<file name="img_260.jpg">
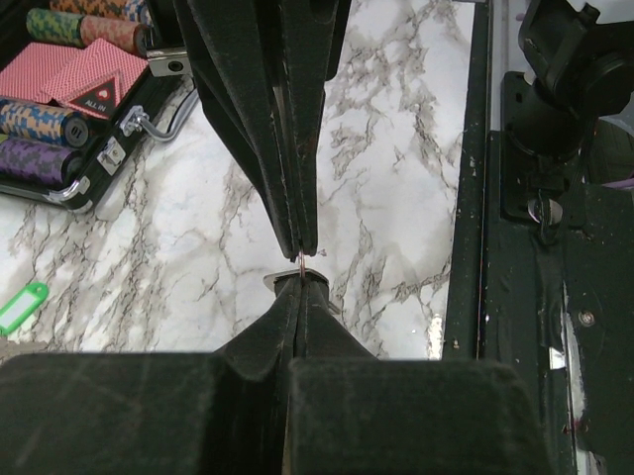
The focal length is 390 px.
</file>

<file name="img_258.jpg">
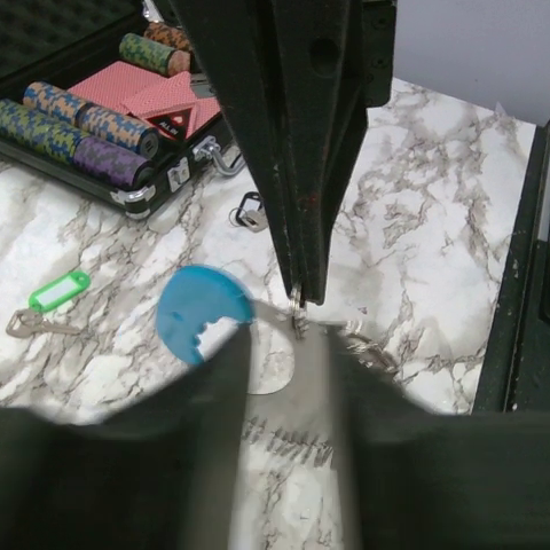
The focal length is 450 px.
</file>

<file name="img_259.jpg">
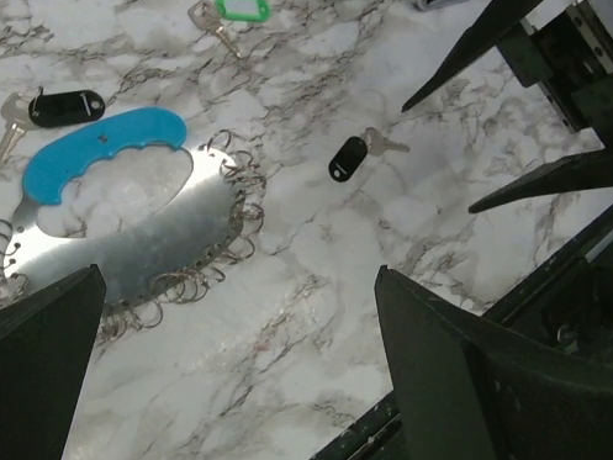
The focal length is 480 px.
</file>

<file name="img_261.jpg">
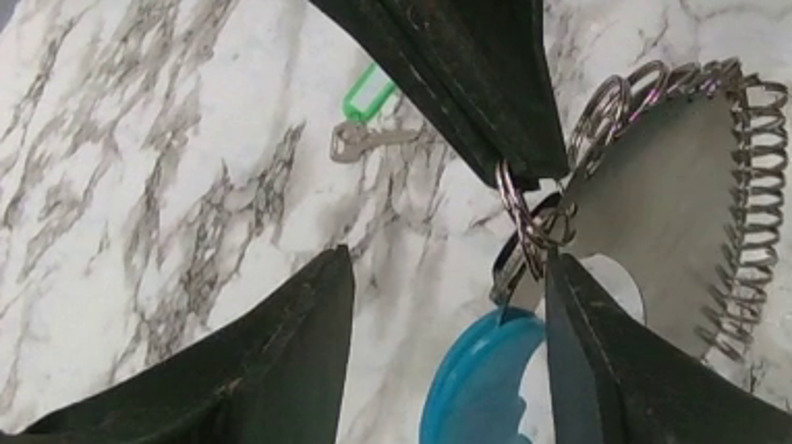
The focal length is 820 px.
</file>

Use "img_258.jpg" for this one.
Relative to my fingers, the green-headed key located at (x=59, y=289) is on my left.
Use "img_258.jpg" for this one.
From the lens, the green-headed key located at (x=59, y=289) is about 36.3 centimeters away.
